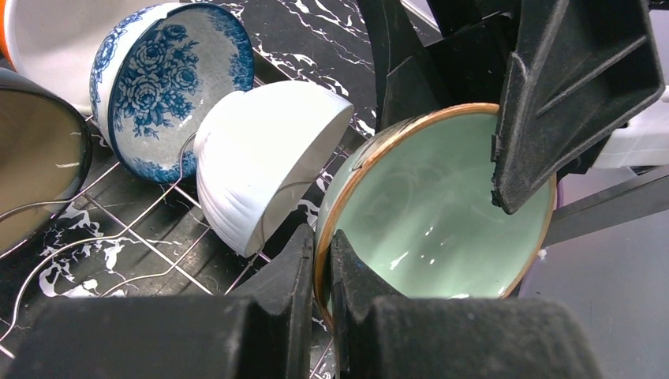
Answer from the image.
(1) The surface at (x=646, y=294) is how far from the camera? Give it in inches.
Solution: 16.9 in.
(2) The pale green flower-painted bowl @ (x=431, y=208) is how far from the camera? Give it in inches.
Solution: 6.7 in.
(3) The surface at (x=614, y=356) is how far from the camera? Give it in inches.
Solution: 14.5 in.
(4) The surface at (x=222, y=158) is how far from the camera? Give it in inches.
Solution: 6.8 in.
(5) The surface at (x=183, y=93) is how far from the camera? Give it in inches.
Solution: 10.2 in.
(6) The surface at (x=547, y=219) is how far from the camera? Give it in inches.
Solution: 6.3 in.
